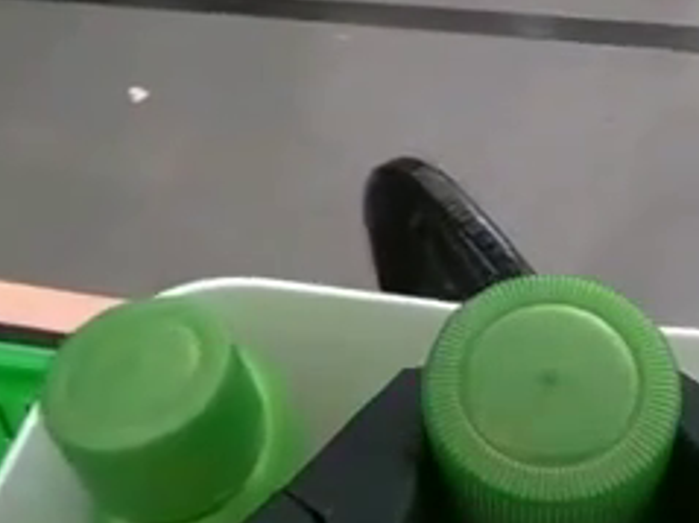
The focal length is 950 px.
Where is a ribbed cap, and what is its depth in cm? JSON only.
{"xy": [551, 372], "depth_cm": 8.2}
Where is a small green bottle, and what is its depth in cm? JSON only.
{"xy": [168, 419], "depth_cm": 10.3}
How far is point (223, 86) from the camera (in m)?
1.679
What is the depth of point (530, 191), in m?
1.450
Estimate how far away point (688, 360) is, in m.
0.129
